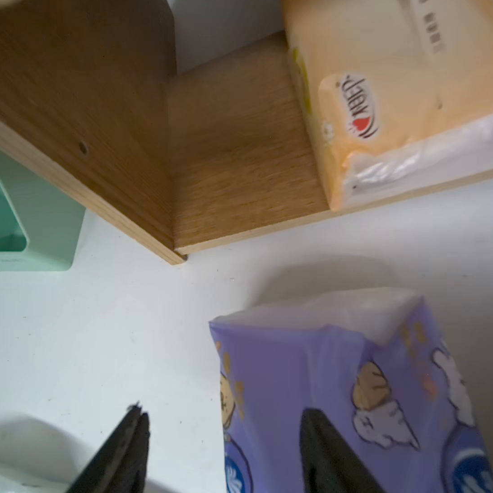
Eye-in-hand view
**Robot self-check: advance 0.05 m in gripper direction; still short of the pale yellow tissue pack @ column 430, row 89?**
Yes.

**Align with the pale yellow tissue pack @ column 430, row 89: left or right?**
Right.

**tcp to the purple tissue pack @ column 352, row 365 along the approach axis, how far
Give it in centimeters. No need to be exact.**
About 3 cm.

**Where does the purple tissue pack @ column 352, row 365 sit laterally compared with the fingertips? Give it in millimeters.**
56 mm to the right.

